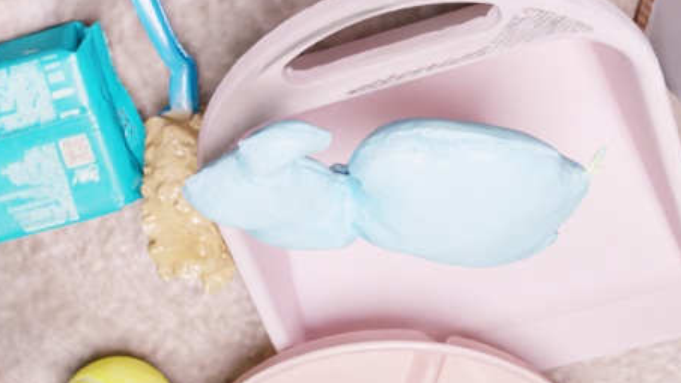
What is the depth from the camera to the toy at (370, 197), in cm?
57.1
